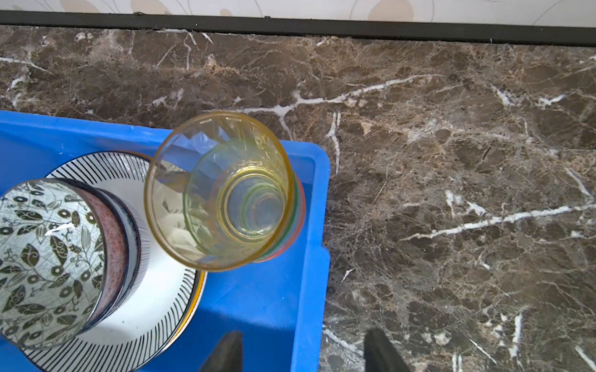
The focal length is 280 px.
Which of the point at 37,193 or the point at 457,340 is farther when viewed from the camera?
the point at 457,340

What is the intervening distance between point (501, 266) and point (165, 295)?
345mm

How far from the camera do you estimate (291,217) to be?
0.164 meters

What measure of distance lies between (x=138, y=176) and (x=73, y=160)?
6.3 cm

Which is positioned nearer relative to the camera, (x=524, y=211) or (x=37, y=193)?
(x=37, y=193)

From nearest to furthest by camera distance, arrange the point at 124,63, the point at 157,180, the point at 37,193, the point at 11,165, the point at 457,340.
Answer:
the point at 157,180, the point at 37,193, the point at 457,340, the point at 11,165, the point at 124,63

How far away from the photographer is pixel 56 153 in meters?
0.357

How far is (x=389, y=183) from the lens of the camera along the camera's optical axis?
31.6cm

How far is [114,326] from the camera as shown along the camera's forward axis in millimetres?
292

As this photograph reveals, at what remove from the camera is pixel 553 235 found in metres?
0.287

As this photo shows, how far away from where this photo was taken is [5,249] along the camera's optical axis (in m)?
0.235

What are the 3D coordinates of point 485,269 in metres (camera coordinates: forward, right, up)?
(0.290, 0.195, -0.081)

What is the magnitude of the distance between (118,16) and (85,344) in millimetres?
407

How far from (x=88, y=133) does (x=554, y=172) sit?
0.466 m

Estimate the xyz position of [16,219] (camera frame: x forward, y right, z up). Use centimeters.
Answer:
(23.5, -23.0, -2.6)

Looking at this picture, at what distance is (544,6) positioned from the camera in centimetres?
32.0

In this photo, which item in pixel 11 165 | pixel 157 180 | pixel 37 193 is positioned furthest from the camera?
pixel 11 165

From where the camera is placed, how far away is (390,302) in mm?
296

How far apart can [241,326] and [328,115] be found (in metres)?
0.243

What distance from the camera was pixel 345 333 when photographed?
29.7 centimetres

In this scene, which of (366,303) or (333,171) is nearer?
(366,303)

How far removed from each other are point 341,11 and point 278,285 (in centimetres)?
32.8

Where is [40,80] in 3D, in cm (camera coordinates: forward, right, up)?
(39.6, -35.6, 13.6)
